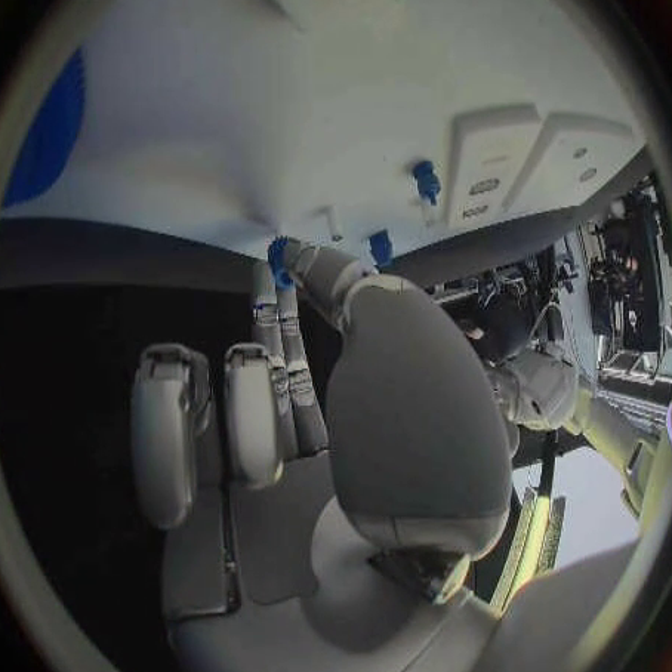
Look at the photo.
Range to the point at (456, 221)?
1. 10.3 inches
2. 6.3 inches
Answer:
2.
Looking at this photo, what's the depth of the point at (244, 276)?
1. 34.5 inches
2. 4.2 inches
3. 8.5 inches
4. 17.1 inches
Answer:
3.
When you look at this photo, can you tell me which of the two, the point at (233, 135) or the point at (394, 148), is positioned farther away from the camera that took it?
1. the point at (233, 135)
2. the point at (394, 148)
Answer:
2.
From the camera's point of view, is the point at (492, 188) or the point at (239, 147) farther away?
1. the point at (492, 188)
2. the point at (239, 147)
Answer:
1.
